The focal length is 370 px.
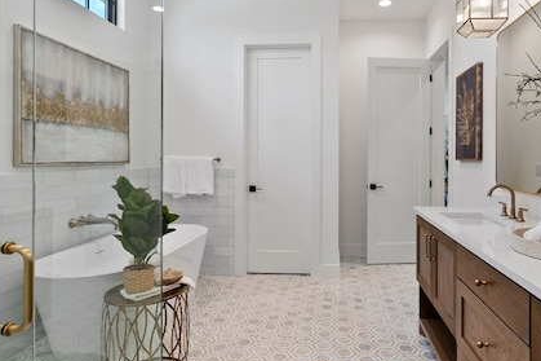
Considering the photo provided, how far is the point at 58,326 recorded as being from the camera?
5.90 feet

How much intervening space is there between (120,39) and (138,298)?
1.20 m

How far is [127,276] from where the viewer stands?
175 centimetres

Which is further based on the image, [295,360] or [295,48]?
[295,48]

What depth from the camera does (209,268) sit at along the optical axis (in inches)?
152

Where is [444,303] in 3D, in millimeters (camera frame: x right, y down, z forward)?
(865, 605, 1729)

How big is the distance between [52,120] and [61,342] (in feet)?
3.17

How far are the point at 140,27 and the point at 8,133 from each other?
81 centimetres

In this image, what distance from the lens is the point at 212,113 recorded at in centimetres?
380

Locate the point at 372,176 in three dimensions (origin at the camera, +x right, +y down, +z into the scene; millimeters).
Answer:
(1164, -46, 4008)

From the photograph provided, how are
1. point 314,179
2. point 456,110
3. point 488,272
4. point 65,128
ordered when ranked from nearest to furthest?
point 488,272
point 65,128
point 456,110
point 314,179

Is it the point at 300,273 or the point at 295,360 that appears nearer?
the point at 295,360

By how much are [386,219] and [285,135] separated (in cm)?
148

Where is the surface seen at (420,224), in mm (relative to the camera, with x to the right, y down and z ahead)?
(964, 280, 2244)

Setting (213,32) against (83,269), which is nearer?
(83,269)

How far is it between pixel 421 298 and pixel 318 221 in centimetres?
145

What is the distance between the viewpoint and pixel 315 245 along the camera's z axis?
144 inches

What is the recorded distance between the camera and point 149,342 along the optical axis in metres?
1.84

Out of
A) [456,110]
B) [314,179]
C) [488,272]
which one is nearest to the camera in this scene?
[488,272]

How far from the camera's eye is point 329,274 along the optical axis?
362 cm

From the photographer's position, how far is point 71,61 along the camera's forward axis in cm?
173

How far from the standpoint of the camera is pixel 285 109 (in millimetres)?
3760

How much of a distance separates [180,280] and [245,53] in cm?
249
